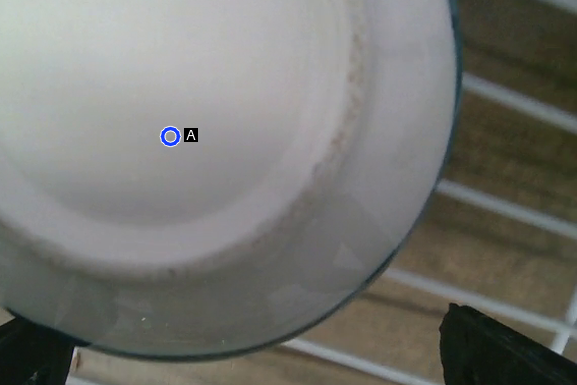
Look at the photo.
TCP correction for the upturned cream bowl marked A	left 1.2 centimeters; up 5.5 centimeters
